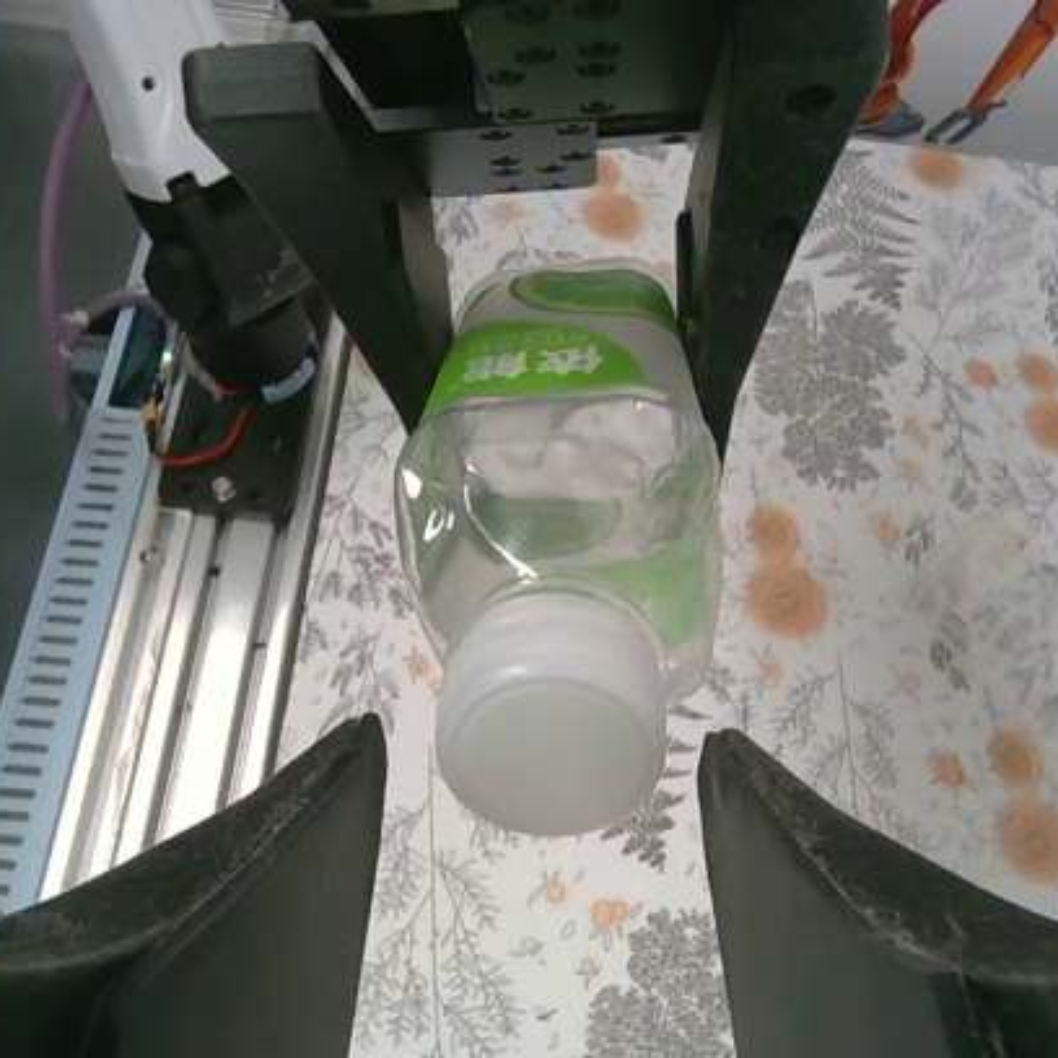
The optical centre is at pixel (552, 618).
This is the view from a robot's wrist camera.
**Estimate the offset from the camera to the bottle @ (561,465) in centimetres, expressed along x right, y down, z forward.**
(0.1, -2.5, 16.7)

